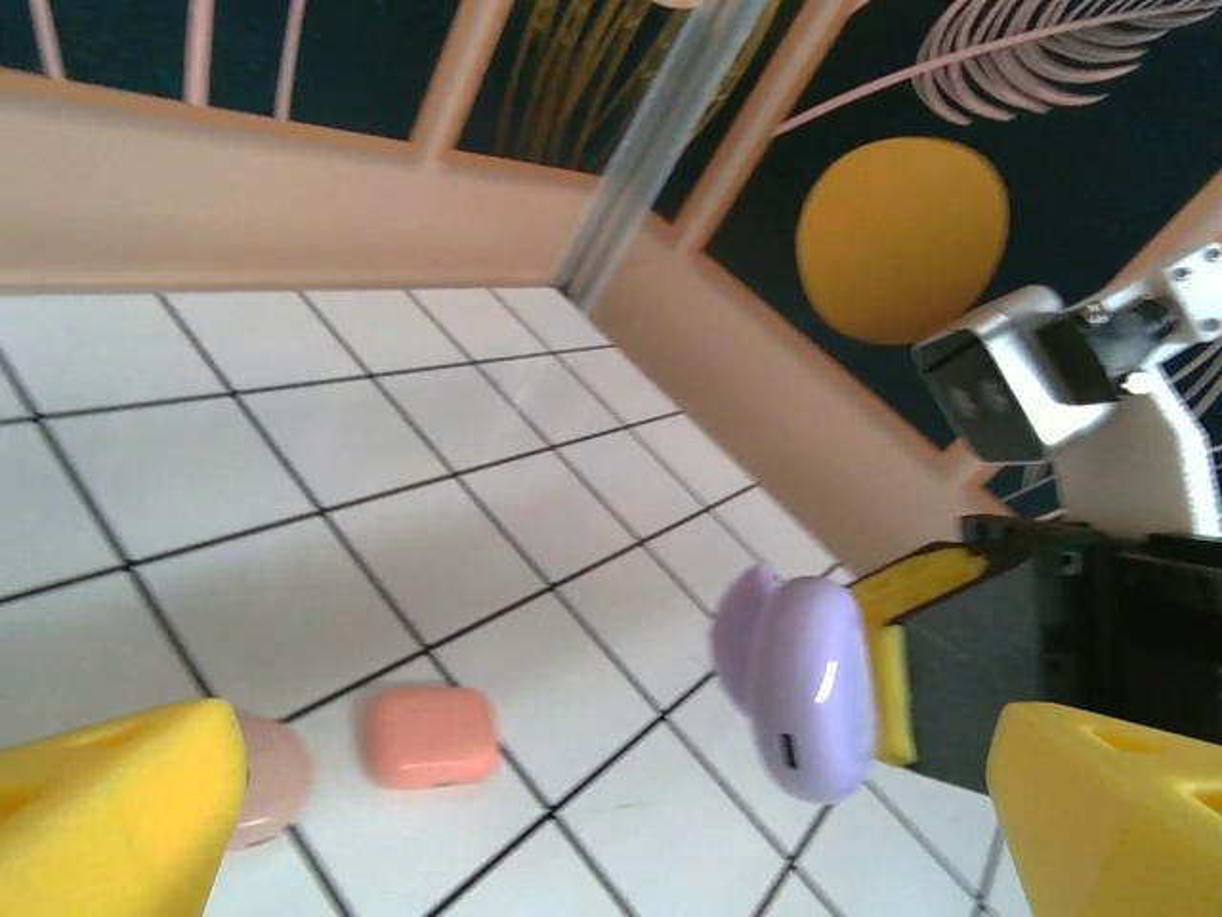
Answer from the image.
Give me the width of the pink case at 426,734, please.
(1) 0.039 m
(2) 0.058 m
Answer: 2
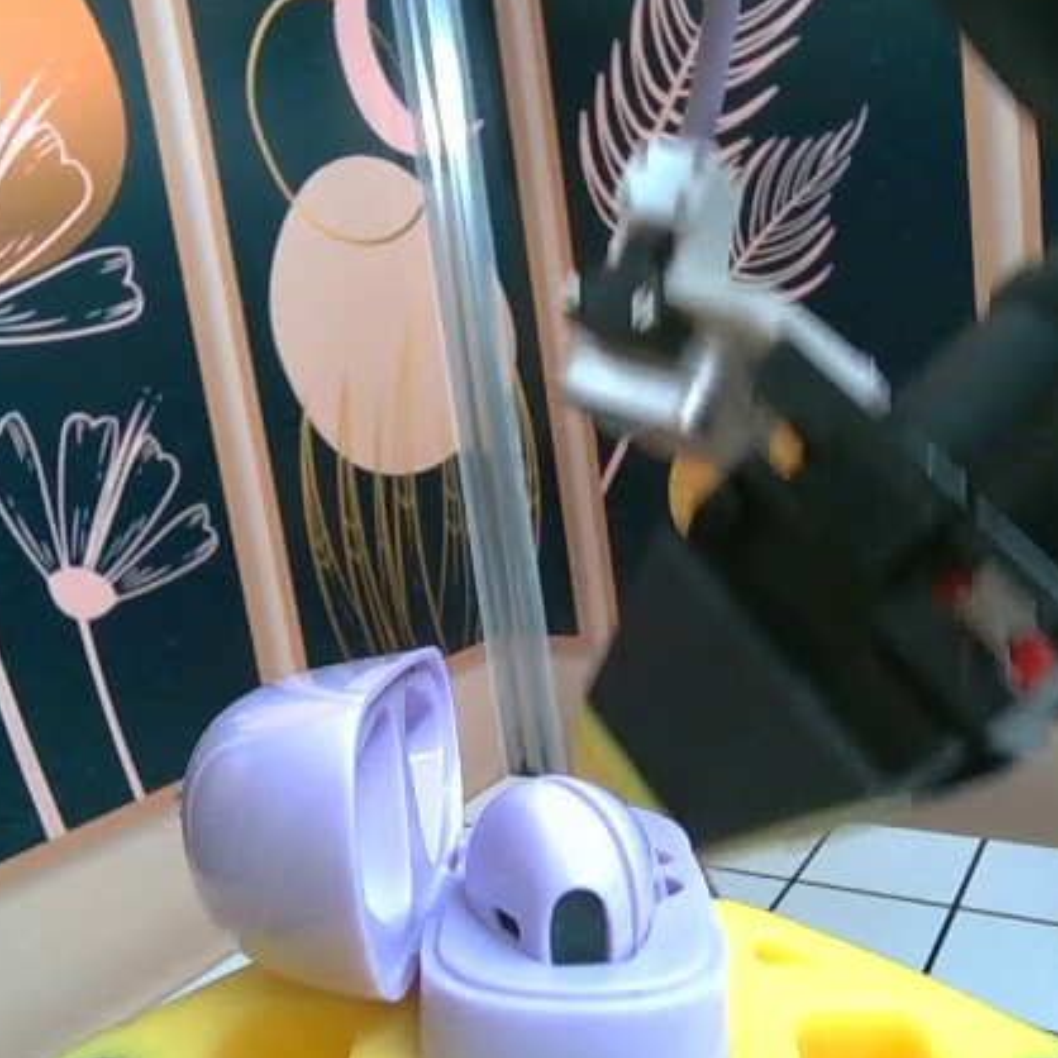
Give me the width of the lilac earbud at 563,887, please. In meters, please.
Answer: 0.012 m
